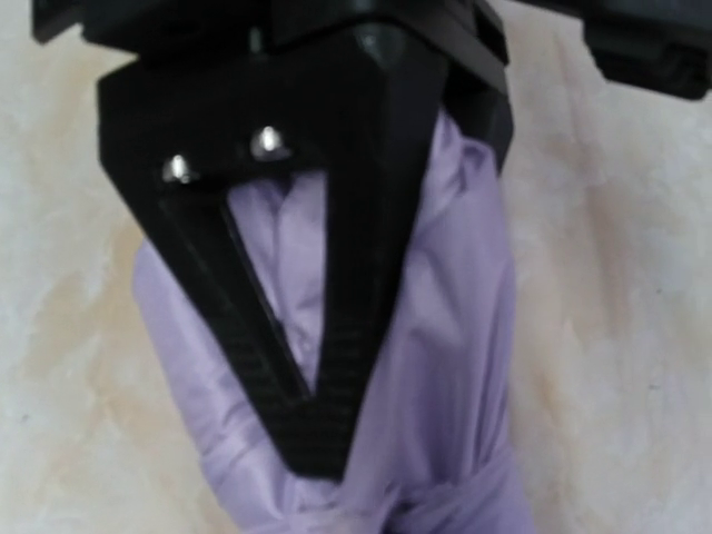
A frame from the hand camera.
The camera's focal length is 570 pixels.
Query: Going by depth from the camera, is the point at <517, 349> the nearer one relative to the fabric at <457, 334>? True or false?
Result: false
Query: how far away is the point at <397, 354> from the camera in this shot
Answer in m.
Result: 0.091 m
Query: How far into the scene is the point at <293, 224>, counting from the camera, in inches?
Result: 3.9 in
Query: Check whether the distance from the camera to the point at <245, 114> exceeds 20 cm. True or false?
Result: false
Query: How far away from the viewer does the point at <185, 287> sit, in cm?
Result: 10.4 cm
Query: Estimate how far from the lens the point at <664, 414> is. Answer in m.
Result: 0.183 m
